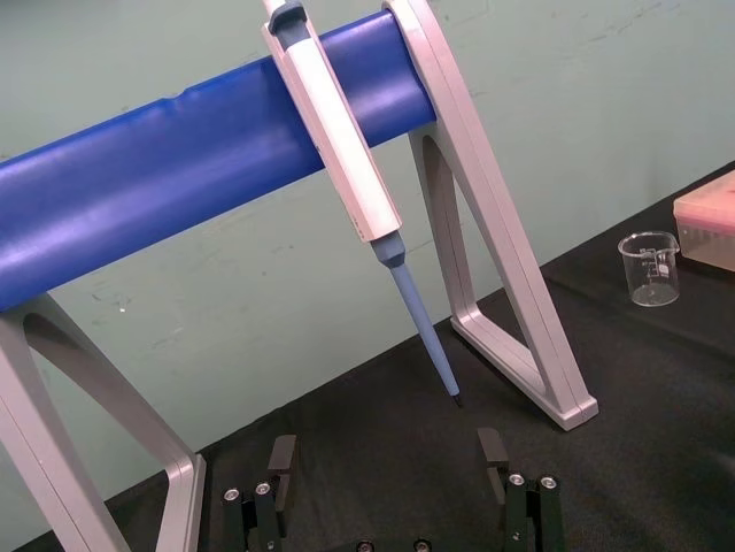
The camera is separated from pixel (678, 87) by 30.5 in.
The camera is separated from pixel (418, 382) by 14.5 in.
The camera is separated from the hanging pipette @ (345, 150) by 8.8 in.
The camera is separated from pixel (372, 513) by 10.7 in.
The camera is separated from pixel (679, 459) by 8.9 in.
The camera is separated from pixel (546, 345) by 10.1 in.
